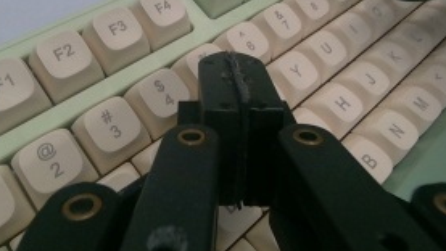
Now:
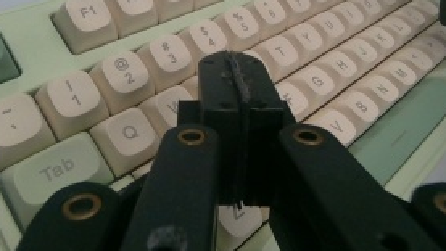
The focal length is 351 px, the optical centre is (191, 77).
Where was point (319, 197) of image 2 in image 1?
on the gripper
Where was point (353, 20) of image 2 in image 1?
[357, 37]
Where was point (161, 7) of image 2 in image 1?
[105, 58]
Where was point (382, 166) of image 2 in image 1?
hidden
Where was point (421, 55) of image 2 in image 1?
out of view
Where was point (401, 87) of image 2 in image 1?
[421, 124]
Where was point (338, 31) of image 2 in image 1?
[338, 56]
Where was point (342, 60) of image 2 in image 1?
[343, 97]
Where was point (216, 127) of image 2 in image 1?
on the gripper
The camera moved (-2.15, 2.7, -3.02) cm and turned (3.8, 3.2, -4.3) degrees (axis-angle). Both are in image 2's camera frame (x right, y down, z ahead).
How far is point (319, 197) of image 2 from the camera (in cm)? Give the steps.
In image 1: it moves with the camera, so can't triangulate
Depth by eye ≈ 5.5 cm
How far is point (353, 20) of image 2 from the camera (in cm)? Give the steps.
In image 1: (357, 37)
Lens distortion: small
Without the rotation = (357, 37) rotated by (-3.8, -3.2, 4.3) degrees = (335, 73)
Parallax in y = 73 − 20 = 53 px
Pixels from centre = 73 − 77 = -4 px
Depth = (focal length × move down − pixels from centre × move ahead) ÷ parallax = (351 × 2.7 − (-4) × (-3.02)) ÷ 53 = (947.7 − 12.08) ÷ 53 = 935.62 ÷ 53 = 17.7 cm
